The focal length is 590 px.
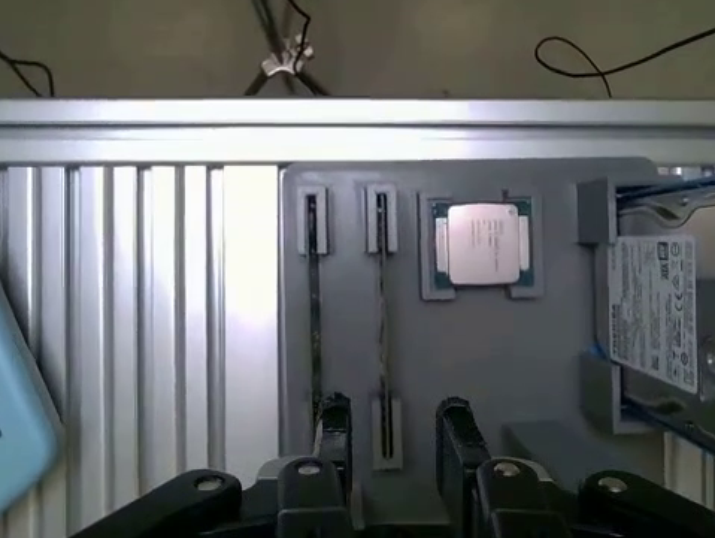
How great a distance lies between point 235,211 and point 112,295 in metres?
0.08

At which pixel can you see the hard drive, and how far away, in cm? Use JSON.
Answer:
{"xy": [703, 331], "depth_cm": 22.3}

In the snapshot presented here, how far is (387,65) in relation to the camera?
116.6cm

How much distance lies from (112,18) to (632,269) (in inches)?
45.89

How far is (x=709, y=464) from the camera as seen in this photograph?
13.35 inches

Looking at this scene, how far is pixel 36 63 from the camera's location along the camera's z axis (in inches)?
44.33

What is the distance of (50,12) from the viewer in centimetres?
112.6

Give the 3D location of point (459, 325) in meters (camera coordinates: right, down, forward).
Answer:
(0.055, 0.030, 0.322)

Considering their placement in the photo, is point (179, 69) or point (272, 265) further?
point (179, 69)

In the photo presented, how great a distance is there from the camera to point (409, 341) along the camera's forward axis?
321 mm

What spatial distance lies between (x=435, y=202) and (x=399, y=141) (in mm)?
43

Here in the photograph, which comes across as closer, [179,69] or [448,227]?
[448,227]

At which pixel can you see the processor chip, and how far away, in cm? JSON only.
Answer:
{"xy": [482, 245], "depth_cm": 30.8}

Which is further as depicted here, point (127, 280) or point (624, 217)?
point (127, 280)

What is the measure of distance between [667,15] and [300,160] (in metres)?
1.19

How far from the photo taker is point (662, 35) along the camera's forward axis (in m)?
1.19

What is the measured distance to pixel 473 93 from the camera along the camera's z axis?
3.860ft

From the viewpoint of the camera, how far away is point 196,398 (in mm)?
326

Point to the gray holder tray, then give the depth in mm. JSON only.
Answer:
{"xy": [539, 374], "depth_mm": 324}

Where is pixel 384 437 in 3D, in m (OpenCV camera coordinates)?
(0.014, 0.086, 0.304)
